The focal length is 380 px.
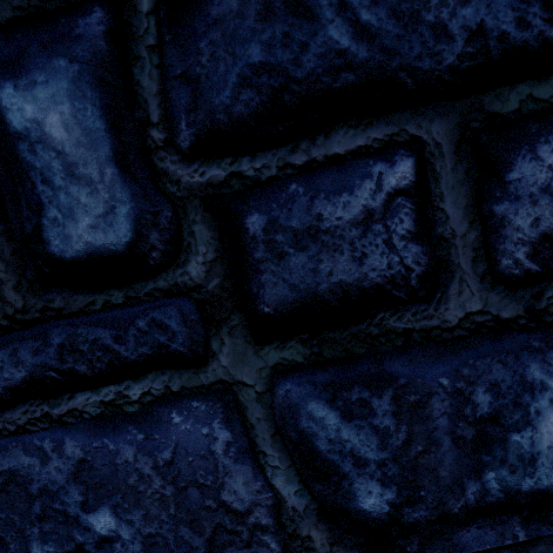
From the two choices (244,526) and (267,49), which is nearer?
(267,49)

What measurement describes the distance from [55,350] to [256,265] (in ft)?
1.60

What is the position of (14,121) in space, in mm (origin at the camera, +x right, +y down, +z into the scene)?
(-554, -330, 791)

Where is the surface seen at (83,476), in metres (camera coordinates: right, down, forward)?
(-0.44, 0.46, 0.90)

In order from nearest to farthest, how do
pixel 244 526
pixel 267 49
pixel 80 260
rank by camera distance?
pixel 267 49, pixel 80 260, pixel 244 526

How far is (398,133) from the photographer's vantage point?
2.53 feet

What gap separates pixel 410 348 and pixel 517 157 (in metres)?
0.46

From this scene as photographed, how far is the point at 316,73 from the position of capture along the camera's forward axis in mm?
760

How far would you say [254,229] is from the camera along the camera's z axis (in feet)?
2.65

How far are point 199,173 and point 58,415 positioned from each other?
2.08 ft

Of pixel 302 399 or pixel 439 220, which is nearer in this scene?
pixel 439 220

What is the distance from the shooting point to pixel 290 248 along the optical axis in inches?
31.9

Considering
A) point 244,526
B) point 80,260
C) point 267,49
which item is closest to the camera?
point 267,49

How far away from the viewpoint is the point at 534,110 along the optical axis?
2.48ft

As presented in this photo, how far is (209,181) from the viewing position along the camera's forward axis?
2.61ft

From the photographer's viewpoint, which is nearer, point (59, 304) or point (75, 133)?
point (75, 133)

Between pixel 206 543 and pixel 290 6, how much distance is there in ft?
3.94

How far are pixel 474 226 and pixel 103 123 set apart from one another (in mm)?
820

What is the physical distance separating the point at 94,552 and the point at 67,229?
2.48ft

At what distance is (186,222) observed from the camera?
810mm

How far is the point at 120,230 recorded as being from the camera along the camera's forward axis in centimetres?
82

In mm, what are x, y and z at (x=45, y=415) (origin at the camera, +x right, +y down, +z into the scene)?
(-524, 312, 880)

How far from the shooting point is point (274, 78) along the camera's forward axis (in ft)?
2.50
